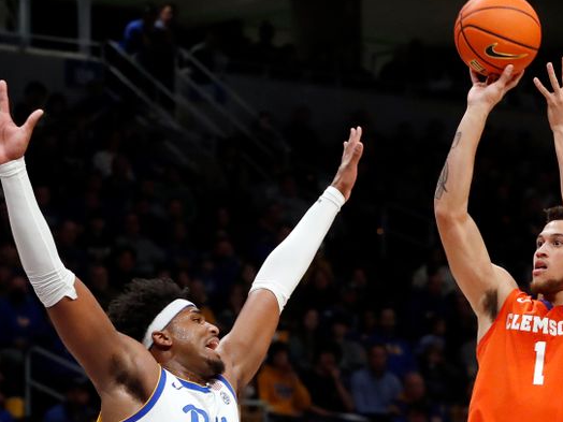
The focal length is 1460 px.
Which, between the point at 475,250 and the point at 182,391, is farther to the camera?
the point at 475,250

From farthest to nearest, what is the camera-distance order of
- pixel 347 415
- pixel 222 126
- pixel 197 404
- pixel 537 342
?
pixel 222 126 > pixel 347 415 > pixel 537 342 > pixel 197 404

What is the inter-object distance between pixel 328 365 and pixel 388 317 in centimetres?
146

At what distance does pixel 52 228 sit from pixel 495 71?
8911mm

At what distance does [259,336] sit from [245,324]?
0.07 meters

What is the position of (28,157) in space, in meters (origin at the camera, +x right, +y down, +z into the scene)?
(-2.67, -0.57, 15.47)

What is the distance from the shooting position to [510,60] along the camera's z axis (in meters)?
6.23

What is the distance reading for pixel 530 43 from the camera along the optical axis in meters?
6.27

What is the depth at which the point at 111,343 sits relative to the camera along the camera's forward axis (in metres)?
4.72

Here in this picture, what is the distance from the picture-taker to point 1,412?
11.8 metres

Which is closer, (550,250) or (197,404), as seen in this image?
(197,404)

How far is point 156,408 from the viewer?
4802 millimetres

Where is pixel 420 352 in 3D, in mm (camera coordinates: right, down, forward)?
(1447, 1475, 15155)

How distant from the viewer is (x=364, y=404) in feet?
45.9

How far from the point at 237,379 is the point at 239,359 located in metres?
0.09

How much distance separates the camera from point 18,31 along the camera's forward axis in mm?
17603

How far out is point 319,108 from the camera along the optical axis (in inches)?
796

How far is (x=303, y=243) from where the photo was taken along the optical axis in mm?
5604

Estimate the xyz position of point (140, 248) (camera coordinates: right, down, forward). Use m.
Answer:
(-1.43, 0.38, 14.80)

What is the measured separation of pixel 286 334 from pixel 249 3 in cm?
967

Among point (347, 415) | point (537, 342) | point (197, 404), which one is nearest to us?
point (197, 404)

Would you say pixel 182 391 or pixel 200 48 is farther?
pixel 200 48

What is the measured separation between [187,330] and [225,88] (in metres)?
14.3
